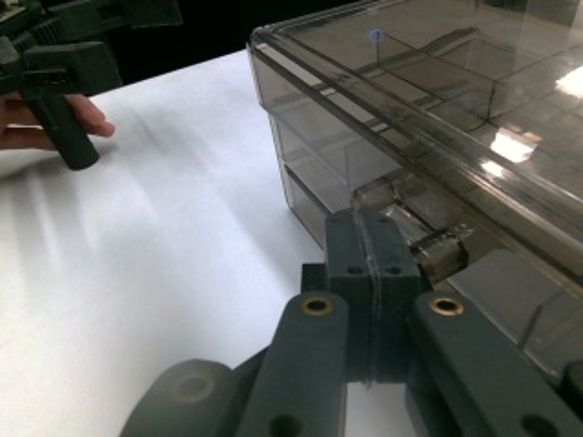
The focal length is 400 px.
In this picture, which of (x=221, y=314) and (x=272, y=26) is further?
(x=221, y=314)

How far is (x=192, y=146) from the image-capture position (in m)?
0.315

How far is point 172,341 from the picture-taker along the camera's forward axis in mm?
191

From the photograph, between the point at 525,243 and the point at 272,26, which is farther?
the point at 272,26

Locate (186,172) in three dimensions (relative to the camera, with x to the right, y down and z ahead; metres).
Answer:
(-0.075, -0.033, 0.292)

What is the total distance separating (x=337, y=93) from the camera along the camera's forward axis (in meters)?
0.106

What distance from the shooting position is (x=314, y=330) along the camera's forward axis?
0.062 m

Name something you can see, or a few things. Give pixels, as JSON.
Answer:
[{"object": "small clear drawer handle", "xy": [441, 248]}]

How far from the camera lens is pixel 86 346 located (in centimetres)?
19.8

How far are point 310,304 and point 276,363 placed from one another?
0.051 ft

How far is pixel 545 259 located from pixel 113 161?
319 millimetres

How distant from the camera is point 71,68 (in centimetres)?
20.3

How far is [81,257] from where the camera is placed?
24.5cm

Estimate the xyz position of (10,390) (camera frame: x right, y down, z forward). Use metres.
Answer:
(-0.127, 0.078, 0.188)

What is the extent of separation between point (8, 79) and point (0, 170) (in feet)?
0.551

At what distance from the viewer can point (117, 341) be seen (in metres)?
0.197

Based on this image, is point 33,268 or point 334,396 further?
point 33,268

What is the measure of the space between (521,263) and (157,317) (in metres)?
0.177
